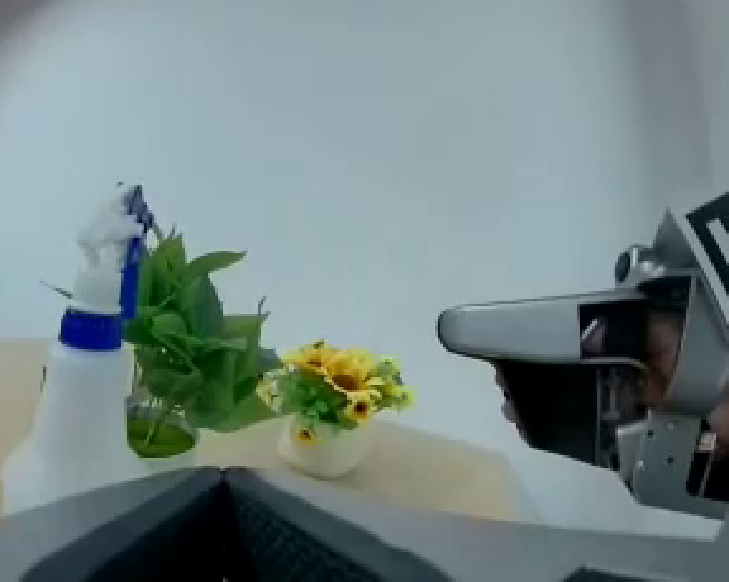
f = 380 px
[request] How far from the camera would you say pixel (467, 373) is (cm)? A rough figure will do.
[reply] The depth is 80cm.
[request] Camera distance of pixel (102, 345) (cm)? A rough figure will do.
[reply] That's 15cm.
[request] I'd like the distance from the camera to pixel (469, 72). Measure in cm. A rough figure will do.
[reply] Pixel (469, 72) sits about 80cm away.
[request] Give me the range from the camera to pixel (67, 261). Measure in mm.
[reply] 1082mm, roughly.
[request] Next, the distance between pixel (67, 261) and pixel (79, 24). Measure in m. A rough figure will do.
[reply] Looks like 1.09m.
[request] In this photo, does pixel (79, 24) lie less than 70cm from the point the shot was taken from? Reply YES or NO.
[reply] NO
